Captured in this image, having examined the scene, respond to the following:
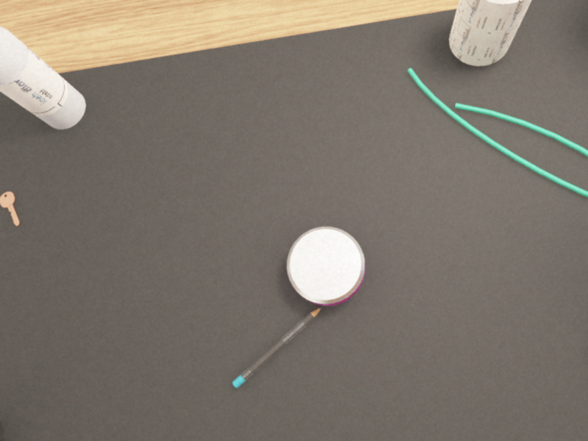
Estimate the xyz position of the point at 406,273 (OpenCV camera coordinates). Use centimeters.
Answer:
(12.6, 6.0, 53.5)

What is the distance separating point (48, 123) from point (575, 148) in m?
0.654

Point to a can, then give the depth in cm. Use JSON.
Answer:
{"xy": [325, 266], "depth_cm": 51.5}

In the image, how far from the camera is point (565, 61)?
56.9cm

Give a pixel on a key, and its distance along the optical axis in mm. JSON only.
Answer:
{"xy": [9, 205], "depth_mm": 628}

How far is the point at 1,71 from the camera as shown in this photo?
52.0 centimetres

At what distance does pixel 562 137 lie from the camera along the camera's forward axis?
0.542 meters

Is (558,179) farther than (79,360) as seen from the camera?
No

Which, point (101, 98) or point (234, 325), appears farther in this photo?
point (101, 98)

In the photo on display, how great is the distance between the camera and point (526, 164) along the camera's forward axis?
540 millimetres

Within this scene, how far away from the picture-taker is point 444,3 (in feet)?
5.346

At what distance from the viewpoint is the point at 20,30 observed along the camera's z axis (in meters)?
1.871

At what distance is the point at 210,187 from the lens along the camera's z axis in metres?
0.596

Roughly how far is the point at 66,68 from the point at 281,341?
5.497 feet

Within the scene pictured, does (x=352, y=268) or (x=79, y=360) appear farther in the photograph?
(x=79, y=360)

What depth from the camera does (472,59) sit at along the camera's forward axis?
56.8 centimetres

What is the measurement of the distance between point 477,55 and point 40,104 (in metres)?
0.530

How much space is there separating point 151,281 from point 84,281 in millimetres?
88

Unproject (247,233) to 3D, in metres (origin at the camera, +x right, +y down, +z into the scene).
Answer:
(-0.056, 0.015, 0.574)
